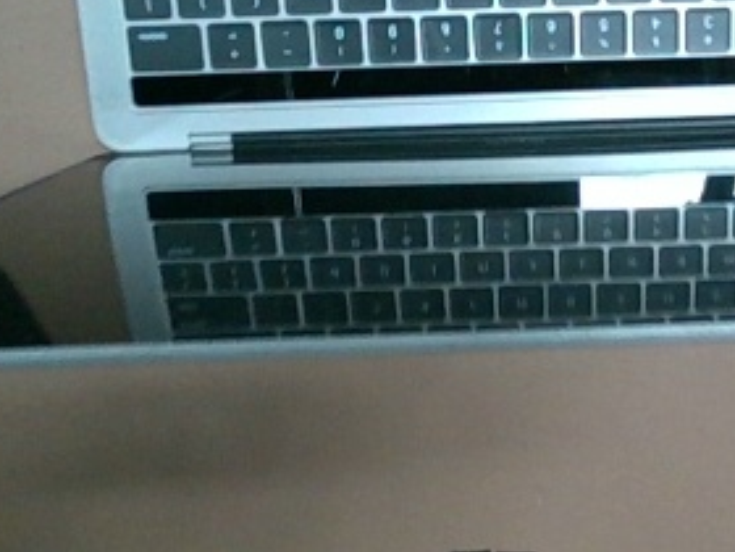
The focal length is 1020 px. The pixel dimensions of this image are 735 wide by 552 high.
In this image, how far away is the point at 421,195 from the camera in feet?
0.996

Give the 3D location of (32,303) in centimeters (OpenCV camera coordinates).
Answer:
(-7.1, 0.6, 23.7)

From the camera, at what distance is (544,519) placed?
0.411m

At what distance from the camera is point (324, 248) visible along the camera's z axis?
0.266m

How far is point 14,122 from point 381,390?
16.7cm

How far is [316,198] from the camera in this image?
31.4 centimetres

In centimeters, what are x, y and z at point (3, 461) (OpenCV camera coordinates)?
(-14.0, 7.2, 43.5)

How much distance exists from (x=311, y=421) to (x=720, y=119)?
0.196 metres

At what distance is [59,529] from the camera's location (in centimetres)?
44.0

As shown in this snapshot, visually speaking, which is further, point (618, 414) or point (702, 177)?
point (618, 414)

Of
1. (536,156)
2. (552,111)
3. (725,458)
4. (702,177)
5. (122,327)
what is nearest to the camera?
(122,327)

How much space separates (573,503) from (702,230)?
19.1 centimetres

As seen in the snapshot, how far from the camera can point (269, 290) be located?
239 millimetres

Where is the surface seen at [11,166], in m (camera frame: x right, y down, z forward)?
(-0.128, -0.041, 0.401)

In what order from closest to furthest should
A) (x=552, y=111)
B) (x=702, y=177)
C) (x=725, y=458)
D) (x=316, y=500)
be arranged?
(x=702, y=177) < (x=552, y=111) < (x=725, y=458) < (x=316, y=500)

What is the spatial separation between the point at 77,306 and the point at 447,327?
0.272 feet

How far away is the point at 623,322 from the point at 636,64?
191 mm

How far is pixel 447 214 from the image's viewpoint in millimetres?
283

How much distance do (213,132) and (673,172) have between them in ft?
0.551

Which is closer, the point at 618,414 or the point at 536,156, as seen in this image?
the point at 536,156

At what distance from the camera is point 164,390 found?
1.369 ft

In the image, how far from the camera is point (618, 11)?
0.348m
